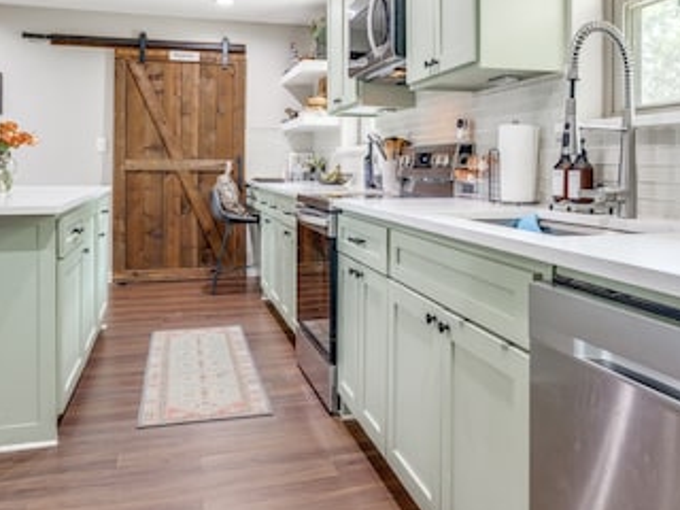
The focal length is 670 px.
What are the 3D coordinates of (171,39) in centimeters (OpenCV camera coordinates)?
(-152, -196, 594)

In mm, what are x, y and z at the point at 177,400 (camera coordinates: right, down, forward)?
(-693, 614, 3031)

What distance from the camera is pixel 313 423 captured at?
2749mm

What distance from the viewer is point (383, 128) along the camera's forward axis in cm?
423

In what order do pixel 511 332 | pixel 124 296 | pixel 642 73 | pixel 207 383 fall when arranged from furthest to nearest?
pixel 124 296
pixel 207 383
pixel 642 73
pixel 511 332

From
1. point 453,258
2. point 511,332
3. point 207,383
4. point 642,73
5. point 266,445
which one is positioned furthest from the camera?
point 207,383

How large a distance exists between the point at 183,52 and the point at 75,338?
3.60 metres

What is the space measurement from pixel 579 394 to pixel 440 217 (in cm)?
78

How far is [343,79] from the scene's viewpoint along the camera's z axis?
158 inches

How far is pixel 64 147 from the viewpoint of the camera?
5.91 metres

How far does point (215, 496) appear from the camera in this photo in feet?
7.29

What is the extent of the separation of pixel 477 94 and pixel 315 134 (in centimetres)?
343

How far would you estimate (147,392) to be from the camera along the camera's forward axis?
3.15 metres

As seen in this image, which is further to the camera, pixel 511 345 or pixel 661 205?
pixel 661 205

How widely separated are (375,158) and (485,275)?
2.81m

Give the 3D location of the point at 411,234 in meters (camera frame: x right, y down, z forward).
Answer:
(0.21, -0.06, 1.90)

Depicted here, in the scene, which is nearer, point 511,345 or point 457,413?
point 511,345

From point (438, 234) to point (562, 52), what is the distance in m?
1.02

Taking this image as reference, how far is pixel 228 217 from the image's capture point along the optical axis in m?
5.34

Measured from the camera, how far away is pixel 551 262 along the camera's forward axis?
122cm

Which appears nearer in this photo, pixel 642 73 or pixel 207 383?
pixel 642 73

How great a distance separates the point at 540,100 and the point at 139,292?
3.97 metres

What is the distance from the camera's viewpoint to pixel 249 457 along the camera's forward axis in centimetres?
247
